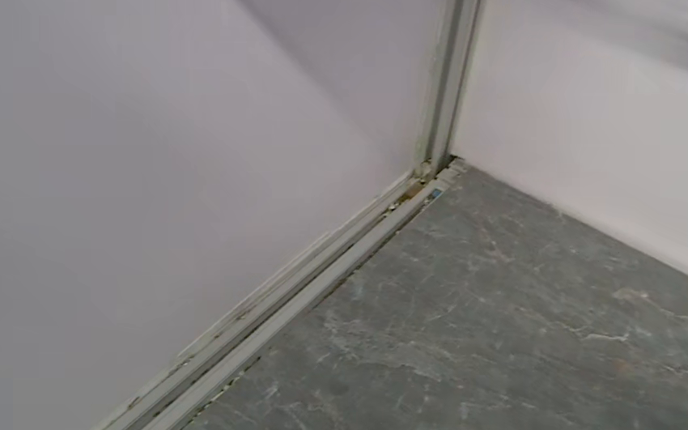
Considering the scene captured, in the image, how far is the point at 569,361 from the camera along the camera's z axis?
16.20 inches

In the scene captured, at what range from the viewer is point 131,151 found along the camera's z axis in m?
0.351

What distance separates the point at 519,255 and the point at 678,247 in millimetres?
174

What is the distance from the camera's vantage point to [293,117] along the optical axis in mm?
455

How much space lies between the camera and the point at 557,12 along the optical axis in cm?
51.4

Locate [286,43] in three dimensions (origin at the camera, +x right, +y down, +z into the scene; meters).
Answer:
(-0.040, -0.122, 0.420)

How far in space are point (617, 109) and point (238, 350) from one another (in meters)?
0.409

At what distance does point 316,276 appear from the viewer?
47.5 cm

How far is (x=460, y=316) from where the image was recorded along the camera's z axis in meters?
0.441

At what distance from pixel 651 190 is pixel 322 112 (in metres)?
0.336

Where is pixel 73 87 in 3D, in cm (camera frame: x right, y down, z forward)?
(-14.2, -6.4, 31.0)

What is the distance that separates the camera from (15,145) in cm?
29.8

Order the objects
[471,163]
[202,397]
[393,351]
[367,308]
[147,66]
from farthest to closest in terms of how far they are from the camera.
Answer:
[471,163], [367,308], [393,351], [202,397], [147,66]

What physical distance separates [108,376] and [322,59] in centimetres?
27.0

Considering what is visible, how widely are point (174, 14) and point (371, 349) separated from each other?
25.1 cm

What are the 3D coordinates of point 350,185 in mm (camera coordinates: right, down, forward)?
(9, -28, 547)

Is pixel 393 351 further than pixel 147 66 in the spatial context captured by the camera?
Yes

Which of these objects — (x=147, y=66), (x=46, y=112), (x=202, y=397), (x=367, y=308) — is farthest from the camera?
(x=367, y=308)

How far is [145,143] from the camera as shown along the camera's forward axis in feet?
1.172

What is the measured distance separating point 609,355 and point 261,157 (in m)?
0.315

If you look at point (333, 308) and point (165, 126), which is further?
point (333, 308)

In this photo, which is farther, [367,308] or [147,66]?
[367,308]

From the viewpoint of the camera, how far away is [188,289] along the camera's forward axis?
43.0 cm
